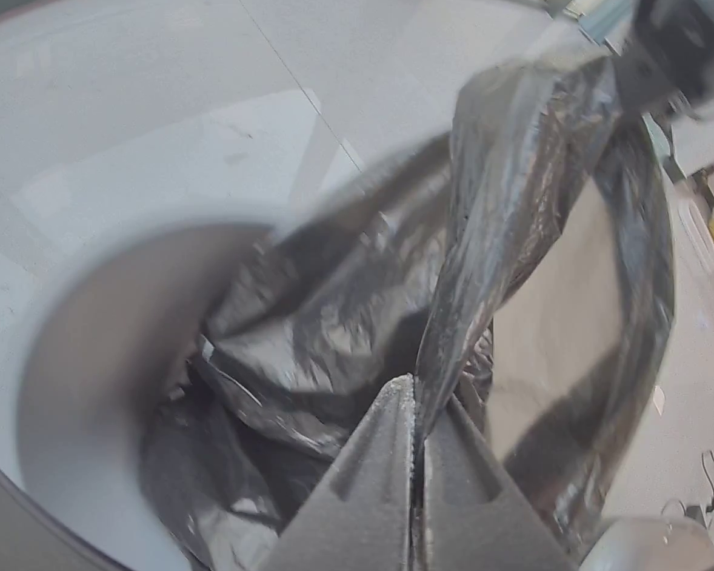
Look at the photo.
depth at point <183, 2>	42.2 centimeters
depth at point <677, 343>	72.1 centimeters
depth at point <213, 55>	42.3 centimeters
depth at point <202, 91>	40.3 centimeters
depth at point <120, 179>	34.0 centimeters
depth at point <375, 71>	54.1 centimeters
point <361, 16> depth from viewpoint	58.1 centimeters
